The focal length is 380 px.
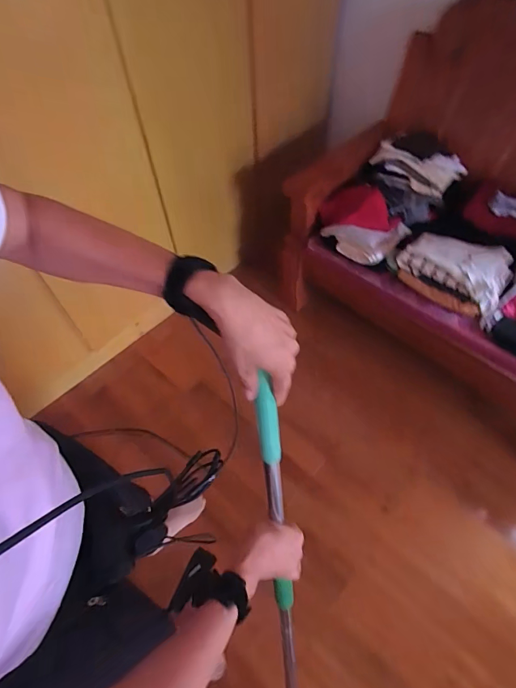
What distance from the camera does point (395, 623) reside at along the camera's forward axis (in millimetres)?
1079

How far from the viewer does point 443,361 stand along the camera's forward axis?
1.39 meters

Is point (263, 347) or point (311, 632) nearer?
point (263, 347)

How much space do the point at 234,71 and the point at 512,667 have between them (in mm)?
1691

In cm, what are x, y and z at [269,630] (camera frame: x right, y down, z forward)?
(3.6, 83.7, 108.0)

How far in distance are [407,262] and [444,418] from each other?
24.22 inches

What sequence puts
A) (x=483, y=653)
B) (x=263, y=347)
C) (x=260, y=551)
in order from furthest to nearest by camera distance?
(x=483, y=653), (x=260, y=551), (x=263, y=347)

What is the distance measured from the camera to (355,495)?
4.234ft

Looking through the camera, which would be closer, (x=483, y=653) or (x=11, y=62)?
(x=11, y=62)

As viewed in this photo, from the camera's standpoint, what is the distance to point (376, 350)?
4.908 ft

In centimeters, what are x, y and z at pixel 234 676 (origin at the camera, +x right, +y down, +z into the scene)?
(-6.4, 91.1, 101.3)

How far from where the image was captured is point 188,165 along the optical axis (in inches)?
38.92

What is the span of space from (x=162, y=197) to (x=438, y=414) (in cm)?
120.7

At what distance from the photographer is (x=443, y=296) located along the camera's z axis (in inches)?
47.50

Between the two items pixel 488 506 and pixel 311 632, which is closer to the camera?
pixel 311 632

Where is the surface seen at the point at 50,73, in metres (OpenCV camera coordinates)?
(-0.393, -0.513, 0.760)

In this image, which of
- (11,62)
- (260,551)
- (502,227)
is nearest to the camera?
(260,551)

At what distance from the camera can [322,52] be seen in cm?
153.7

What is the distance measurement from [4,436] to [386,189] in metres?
1.50

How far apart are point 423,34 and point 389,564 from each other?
177.2 centimetres

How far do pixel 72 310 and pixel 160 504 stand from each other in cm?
114.3

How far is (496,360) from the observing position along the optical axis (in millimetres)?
1147

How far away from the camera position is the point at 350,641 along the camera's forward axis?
1.07 m
